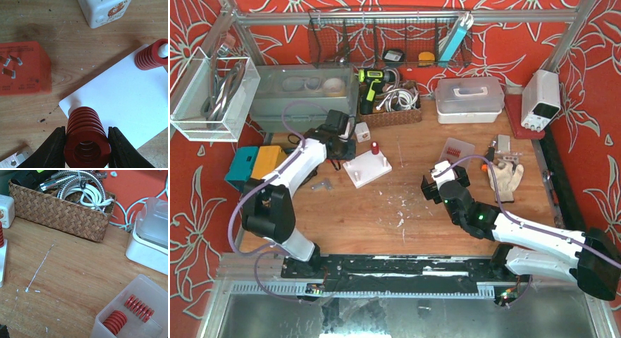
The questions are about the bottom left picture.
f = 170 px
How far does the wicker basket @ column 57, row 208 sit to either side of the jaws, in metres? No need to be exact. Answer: Left 0.08 metres
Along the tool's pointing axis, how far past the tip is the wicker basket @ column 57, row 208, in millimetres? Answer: 364 millimetres
